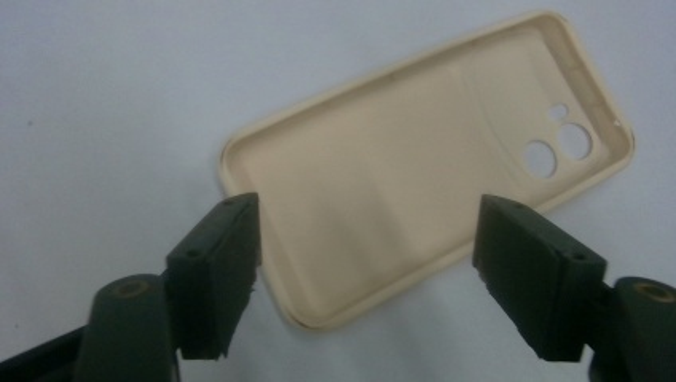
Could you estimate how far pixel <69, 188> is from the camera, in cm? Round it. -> Depth: 13 centimeters.
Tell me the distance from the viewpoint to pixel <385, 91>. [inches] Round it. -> Around 6 inches.
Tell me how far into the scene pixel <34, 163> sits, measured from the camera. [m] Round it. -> 0.13 meters.
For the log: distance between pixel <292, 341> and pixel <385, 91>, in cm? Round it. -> About 11 centimeters, straight-line.
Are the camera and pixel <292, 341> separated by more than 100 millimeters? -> yep
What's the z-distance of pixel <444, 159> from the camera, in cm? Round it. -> Around 15 centimeters.
